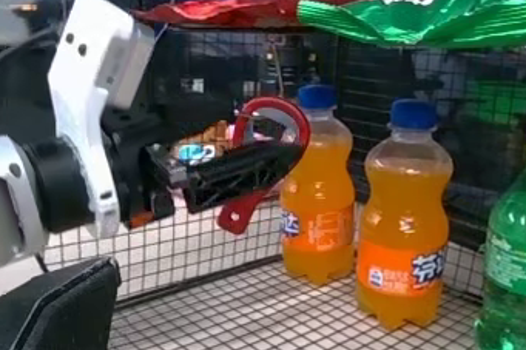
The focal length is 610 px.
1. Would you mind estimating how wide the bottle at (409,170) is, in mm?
About 56 mm, judging by the image.
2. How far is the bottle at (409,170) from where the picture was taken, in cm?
Depth: 39.6 cm.
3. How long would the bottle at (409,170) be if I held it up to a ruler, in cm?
Around 15.9 cm long.
